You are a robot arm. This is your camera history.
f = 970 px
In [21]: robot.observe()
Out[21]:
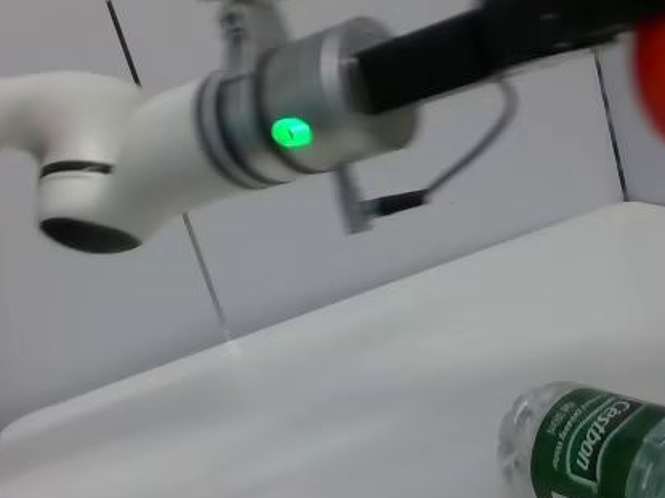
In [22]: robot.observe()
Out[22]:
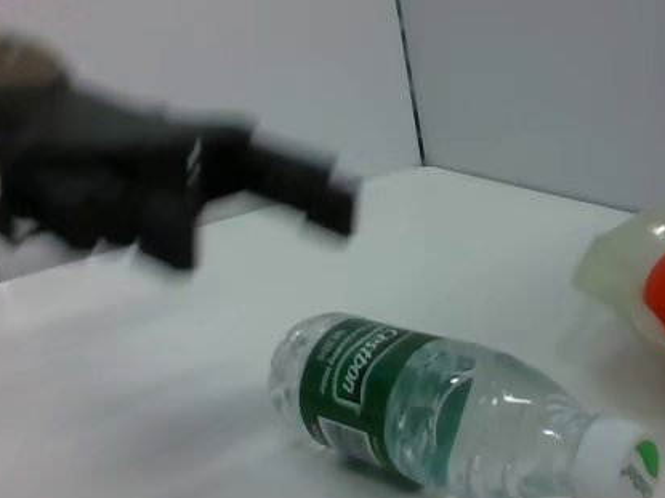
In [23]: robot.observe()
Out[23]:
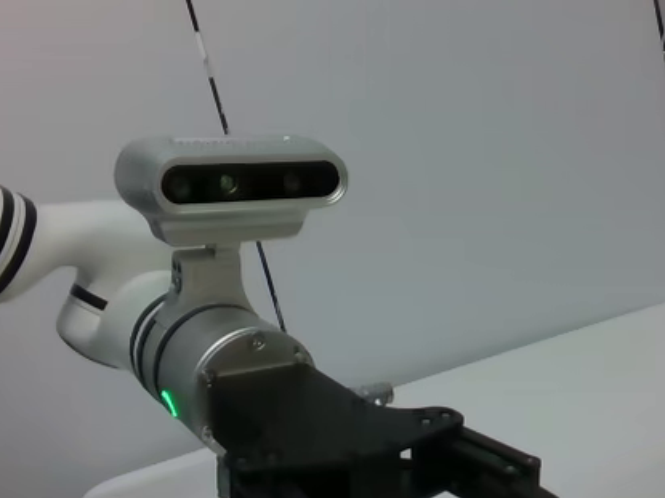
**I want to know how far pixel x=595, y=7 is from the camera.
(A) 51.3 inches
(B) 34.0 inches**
B

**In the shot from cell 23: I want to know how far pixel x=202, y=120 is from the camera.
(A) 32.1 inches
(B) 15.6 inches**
A

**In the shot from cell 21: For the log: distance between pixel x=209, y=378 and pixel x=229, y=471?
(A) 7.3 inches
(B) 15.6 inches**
A

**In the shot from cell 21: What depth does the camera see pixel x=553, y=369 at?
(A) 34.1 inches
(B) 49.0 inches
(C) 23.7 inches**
C

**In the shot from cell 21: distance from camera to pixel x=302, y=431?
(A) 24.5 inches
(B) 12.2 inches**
A

